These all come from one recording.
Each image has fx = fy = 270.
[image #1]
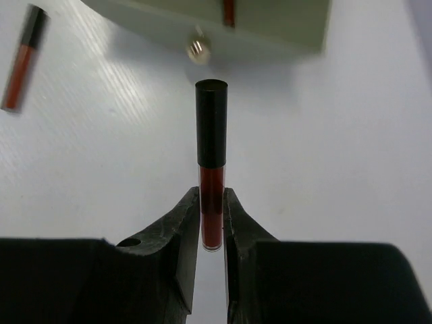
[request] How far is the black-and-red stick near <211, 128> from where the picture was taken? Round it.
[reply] 11 cm
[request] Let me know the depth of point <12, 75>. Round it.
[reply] 25 cm
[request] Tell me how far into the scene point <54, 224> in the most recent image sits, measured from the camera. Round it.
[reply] 28 cm
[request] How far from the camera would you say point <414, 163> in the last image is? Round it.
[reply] 39 cm
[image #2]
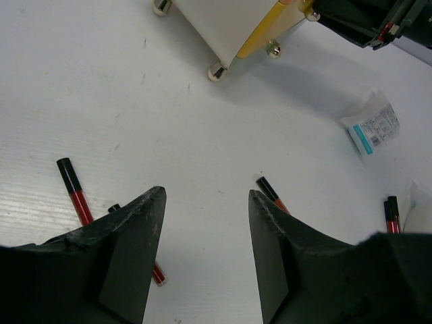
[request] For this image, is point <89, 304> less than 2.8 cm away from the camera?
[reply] no
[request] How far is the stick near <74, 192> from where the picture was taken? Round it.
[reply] 27 cm
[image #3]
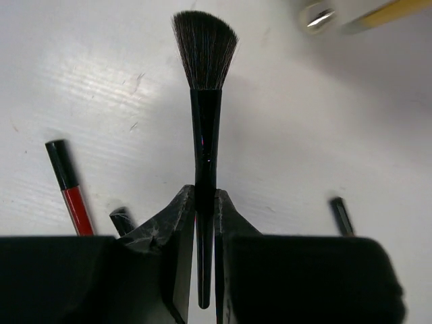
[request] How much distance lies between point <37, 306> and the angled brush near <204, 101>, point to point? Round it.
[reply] 10 cm
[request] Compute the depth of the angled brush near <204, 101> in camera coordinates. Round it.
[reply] 11 cm
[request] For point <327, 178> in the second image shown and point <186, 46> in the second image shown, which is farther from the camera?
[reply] point <327, 178> in the second image shown
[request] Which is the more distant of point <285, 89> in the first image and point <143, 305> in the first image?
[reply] point <285, 89> in the first image
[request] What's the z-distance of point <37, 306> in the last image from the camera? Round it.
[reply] 3 cm
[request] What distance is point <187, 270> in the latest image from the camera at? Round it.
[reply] 11 cm
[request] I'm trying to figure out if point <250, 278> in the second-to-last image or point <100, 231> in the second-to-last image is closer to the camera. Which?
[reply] point <100, 231> in the second-to-last image
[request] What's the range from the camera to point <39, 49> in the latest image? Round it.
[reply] 19 cm
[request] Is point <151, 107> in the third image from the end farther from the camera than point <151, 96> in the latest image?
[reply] yes
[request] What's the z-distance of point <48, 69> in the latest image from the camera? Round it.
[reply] 20 cm
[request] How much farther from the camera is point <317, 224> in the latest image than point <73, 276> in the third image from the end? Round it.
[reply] 23 cm
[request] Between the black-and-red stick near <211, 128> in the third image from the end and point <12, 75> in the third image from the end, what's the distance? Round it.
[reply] 25 cm
